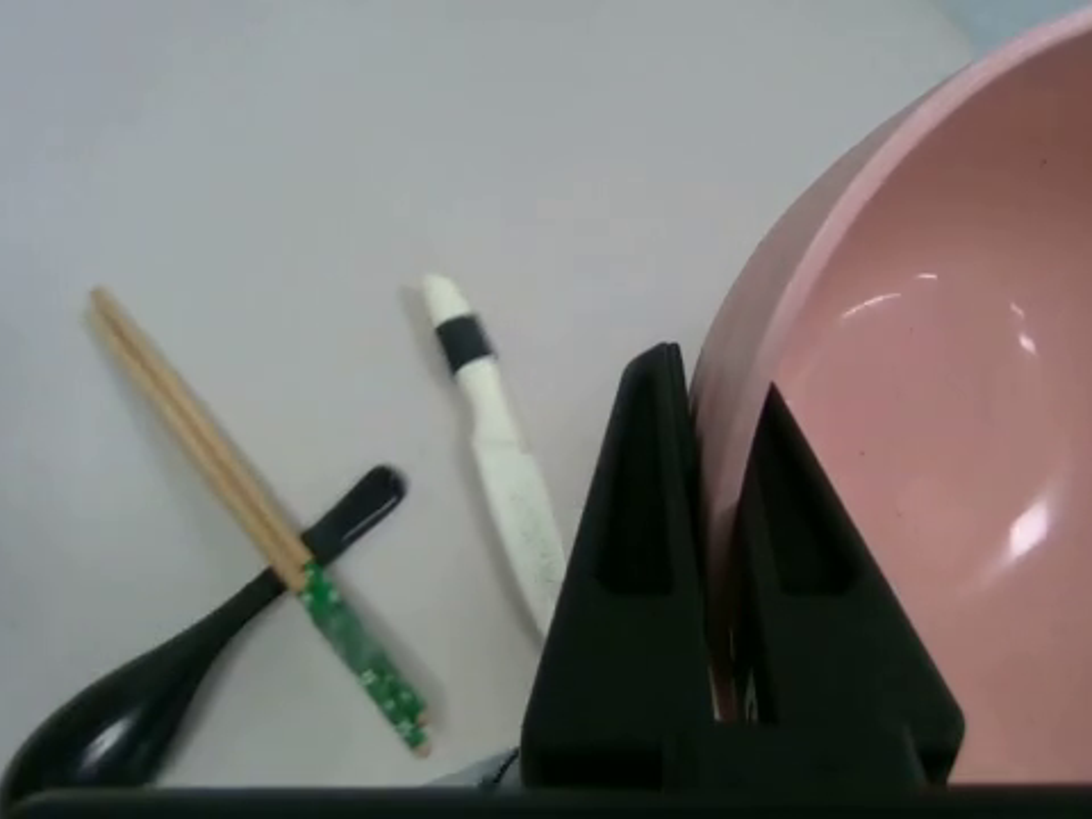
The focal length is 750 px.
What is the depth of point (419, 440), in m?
0.35
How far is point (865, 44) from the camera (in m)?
0.68
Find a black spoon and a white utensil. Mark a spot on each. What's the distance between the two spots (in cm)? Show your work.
Black spoon: pixel (169, 683), depth ~ 25.2 cm
White utensil: pixel (499, 476), depth ~ 34.2 cm
Offset in the image plane ~ 11.4 cm
Depth offset = 34.2 - 25.2 = 9.0 cm
Straight-line distance = sqrt(offset in the image plane**2 + depth offset**2) = sqrt(11.4**2 + 9.0**2) = 14.5 cm
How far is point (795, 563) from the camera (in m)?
0.09
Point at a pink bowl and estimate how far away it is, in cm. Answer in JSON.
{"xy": [1059, 387], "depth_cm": 16.6}
